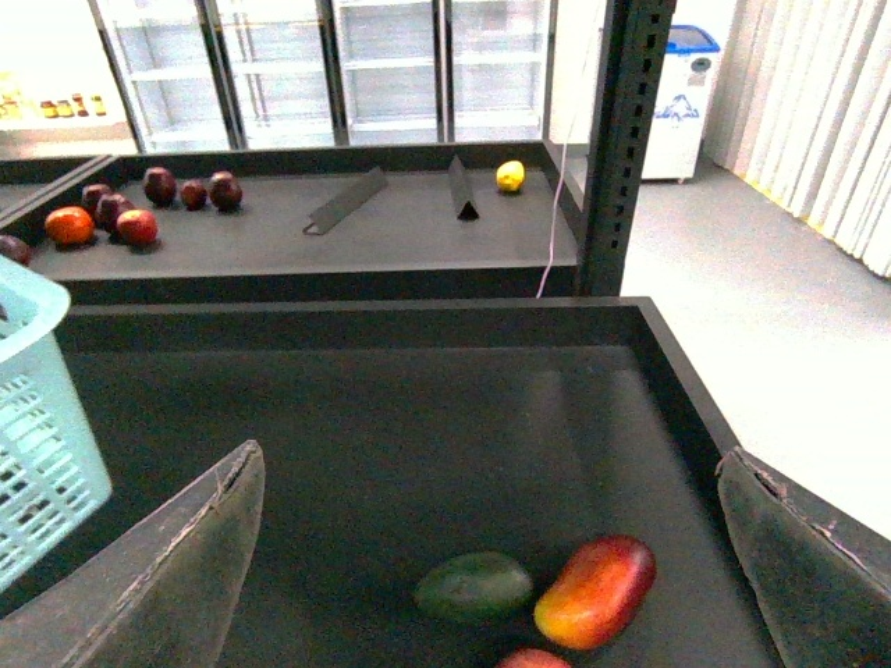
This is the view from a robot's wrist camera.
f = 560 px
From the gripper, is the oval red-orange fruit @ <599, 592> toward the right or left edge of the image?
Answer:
Right.
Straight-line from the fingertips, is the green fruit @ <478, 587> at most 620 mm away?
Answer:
Yes.
